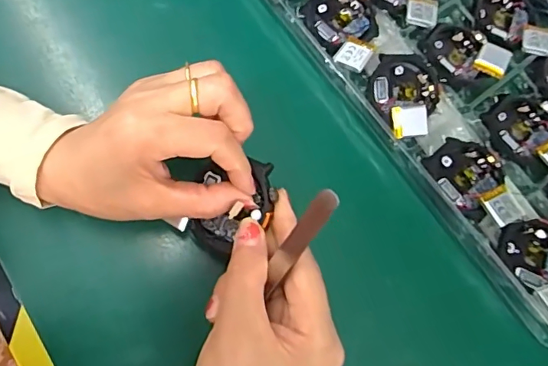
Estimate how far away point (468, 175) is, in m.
0.307
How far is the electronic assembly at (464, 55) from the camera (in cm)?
34.8
